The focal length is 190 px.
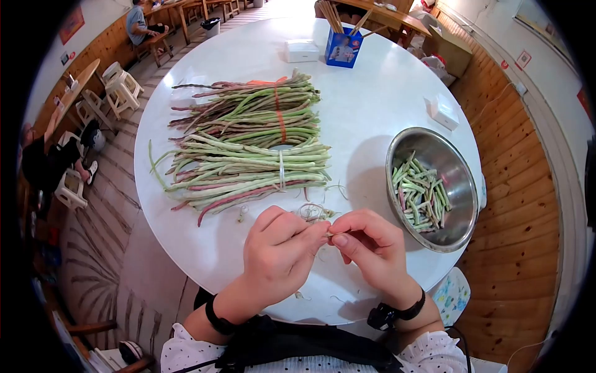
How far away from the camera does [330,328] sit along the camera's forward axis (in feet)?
0.831

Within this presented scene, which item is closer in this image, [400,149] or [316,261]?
[316,261]

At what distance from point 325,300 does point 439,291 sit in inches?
26.59

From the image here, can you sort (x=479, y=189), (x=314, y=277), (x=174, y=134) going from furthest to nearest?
(x=479, y=189), (x=174, y=134), (x=314, y=277)

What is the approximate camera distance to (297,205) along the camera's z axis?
1.177 feet

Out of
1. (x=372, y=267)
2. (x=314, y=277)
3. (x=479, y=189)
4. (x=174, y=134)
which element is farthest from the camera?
(x=479, y=189)

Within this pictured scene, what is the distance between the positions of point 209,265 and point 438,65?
7.144 feet

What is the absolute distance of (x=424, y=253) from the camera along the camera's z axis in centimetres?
34.4

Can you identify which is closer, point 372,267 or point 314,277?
point 372,267

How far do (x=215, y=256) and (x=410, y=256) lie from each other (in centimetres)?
39.0

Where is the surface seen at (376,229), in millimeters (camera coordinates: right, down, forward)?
(75, 49, 198)

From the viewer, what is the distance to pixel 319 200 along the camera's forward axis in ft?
1.208

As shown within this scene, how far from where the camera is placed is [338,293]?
1.004 ft

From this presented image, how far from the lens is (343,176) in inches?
15.44

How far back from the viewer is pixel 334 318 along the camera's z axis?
28.8 cm

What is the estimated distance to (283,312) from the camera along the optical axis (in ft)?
0.927

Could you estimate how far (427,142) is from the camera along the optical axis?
14.91 inches

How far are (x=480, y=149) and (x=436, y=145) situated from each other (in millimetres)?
1220

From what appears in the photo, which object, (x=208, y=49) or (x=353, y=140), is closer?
(x=353, y=140)

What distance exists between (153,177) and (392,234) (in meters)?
0.489

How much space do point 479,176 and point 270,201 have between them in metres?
0.677

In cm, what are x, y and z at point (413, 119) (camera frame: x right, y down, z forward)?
(31.8, -19.7, 49.6)

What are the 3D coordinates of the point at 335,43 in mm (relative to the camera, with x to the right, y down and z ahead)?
(81, -426, 460)
